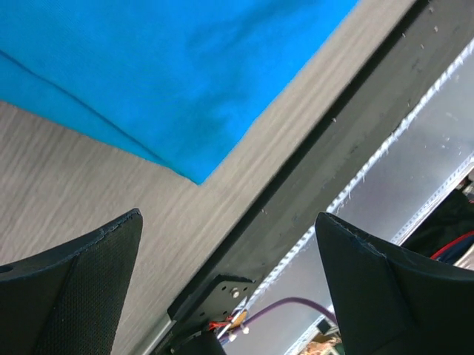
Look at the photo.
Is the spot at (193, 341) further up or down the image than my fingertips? In the image, the spot at (193, 341) appears further down.
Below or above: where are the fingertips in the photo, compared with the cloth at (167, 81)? The fingertips appear below the cloth at (167, 81) in the photo.
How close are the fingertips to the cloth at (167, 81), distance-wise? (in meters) Close to 0.074 m.
